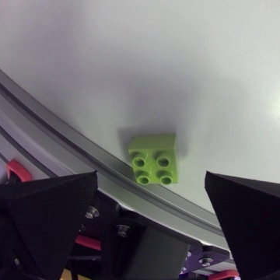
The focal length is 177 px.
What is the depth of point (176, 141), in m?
0.119
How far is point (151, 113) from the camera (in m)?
0.122
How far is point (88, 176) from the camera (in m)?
0.088
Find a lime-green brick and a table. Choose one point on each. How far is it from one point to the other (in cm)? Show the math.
Lime-green brick: pixel (154, 159), depth: about 11.4 cm
Table: pixel (238, 78), depth: about 9.9 cm
Offset in the image plane: about 7.4 cm
Depth offset = 11.4 - 9.9 = 1.5 cm
Distance = sqrt(offset in the image plane^2 + depth offset^2) = sqrt(7.4^2 + 1.5^2) = 7.6 cm
